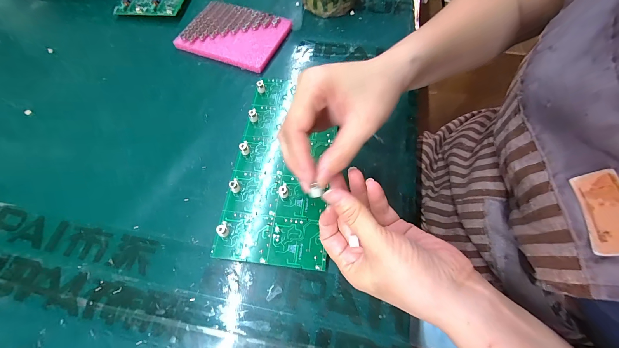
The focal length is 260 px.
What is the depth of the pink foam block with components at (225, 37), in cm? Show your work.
Edge pixels: (173, 42), (292, 23)
Actual size ~ 17.8 cm
Size in the image = sqrt((292 - 173)**2 + (42 - 23)**2) = 121 px
Distance = focal length * actual size / size in the image = 260 * 17.8 / 121 = 38.2 cm
